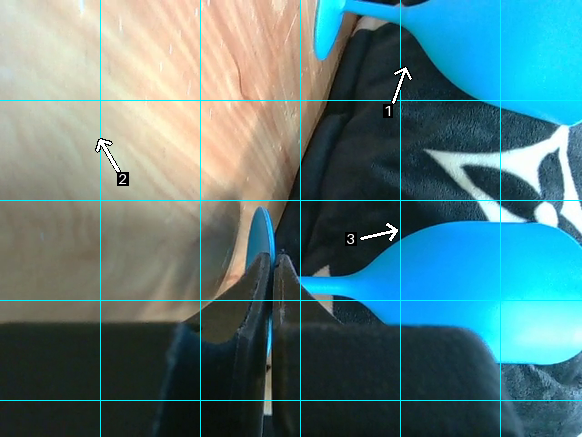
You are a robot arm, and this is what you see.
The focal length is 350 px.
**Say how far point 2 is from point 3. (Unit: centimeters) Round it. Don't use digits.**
Twenty-one centimetres.

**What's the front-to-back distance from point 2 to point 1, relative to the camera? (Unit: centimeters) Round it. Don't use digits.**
Nineteen centimetres.

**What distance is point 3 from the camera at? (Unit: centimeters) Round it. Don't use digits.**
Twenty-five centimetres.

